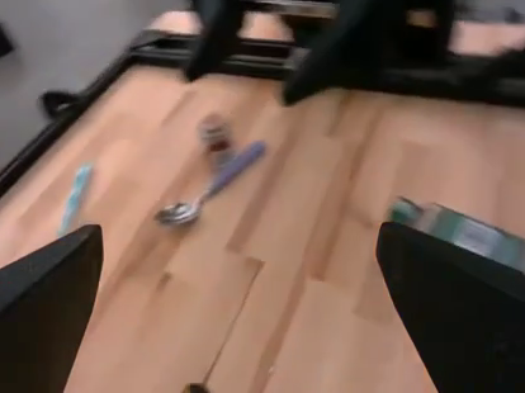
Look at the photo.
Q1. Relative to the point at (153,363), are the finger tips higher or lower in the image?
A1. Higher

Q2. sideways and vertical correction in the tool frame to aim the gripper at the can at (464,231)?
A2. 19.6cm to the right and 10.2cm down

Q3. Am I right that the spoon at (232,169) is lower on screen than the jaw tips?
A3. No

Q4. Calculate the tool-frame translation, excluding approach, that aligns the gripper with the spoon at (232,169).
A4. 2.2cm to the right and 10.8cm down

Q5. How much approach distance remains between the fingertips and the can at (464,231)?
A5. Roughly 19.1cm

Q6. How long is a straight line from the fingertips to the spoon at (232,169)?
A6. Roughly 36.9cm

